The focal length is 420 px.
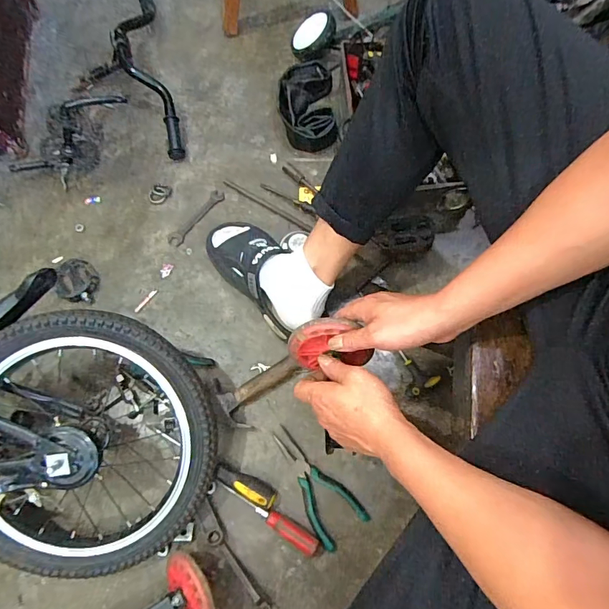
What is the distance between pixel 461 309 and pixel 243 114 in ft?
2.34

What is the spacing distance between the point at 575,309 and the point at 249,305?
53.0cm

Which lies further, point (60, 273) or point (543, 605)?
point (60, 273)

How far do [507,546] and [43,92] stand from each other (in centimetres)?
114.3

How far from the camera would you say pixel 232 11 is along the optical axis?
94.3 cm

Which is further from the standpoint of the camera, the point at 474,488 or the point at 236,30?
the point at 236,30

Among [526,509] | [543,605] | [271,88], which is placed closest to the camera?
[543,605]

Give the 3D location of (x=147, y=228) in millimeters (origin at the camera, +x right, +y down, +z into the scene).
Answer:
(-307, -149, 823)

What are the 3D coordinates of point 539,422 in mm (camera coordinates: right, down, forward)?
(207, 104, 369)

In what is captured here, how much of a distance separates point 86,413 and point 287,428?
12.60 inches

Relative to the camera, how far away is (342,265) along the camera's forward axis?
0.63 m

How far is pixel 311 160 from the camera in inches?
34.51

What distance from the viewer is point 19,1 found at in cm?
92.3

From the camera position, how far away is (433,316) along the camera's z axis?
42.0 centimetres

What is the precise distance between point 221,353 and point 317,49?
70.6cm

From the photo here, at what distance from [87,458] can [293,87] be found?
29.97 inches

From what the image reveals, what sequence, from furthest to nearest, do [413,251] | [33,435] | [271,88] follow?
1. [271,88]
2. [413,251]
3. [33,435]

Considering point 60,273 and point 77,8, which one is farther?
point 77,8

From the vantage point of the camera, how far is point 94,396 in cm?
72.5

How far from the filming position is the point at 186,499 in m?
0.60

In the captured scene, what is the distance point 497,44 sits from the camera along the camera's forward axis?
453 millimetres

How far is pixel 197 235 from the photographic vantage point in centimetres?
82.5

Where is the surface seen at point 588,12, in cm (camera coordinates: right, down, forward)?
(48.1, -49.5, 71.2)
